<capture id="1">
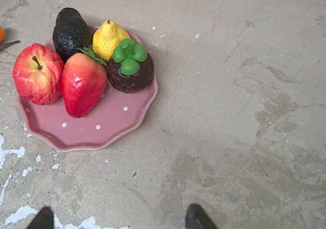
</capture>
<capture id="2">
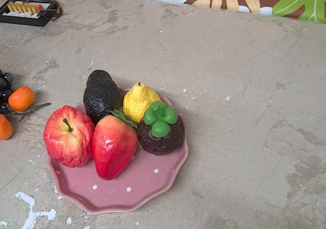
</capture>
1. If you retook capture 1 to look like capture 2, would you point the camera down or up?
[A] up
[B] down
[A] up
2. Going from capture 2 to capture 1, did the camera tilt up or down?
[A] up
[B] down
[B] down
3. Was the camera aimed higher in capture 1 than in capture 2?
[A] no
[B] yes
[A] no
